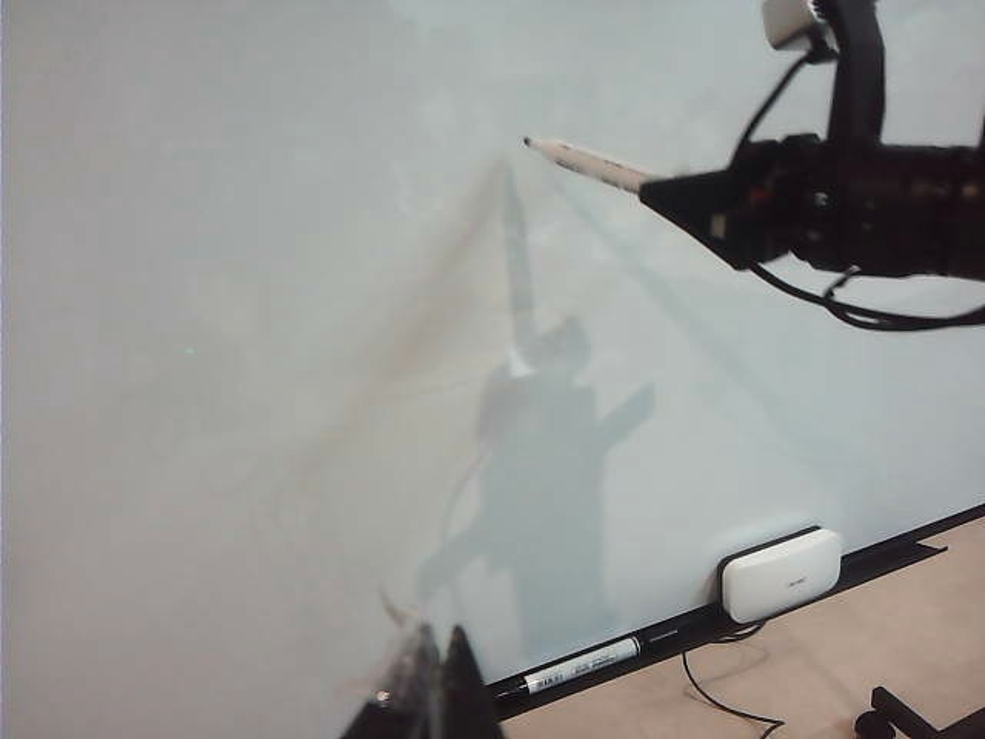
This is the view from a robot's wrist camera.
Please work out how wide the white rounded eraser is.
6.3 centimetres
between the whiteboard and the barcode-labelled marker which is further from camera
the barcode-labelled marker
